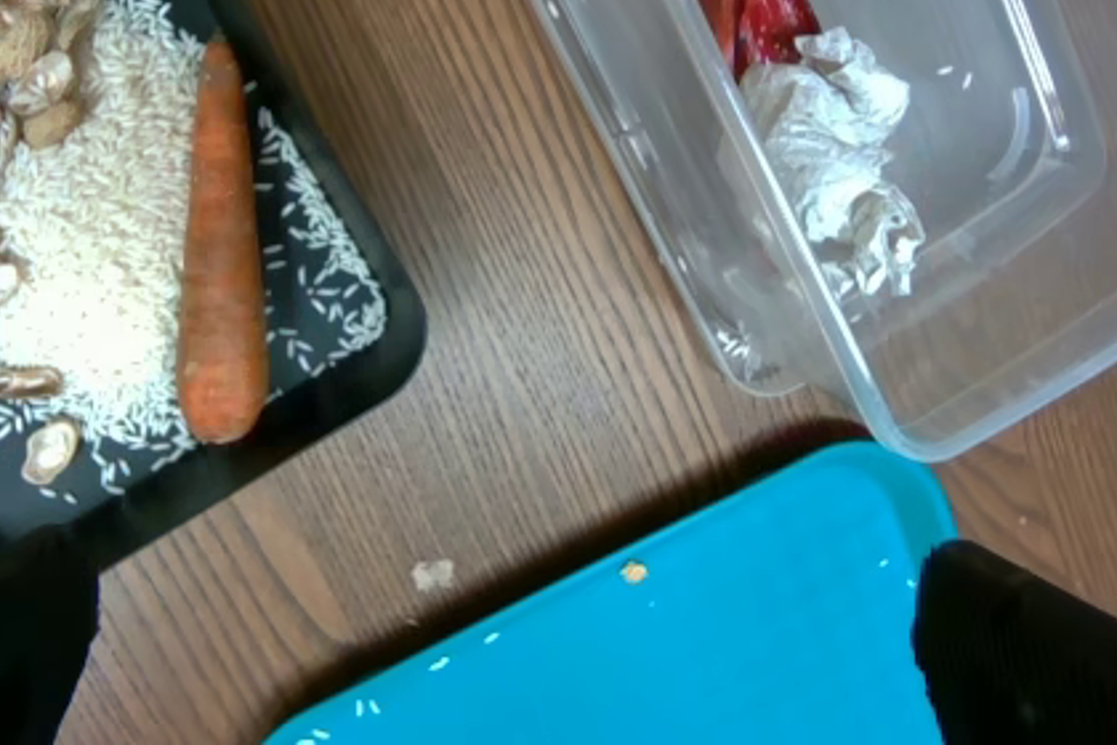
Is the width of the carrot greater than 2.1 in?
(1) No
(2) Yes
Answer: (1) No
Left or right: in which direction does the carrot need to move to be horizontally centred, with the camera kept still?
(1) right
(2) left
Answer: (1) right
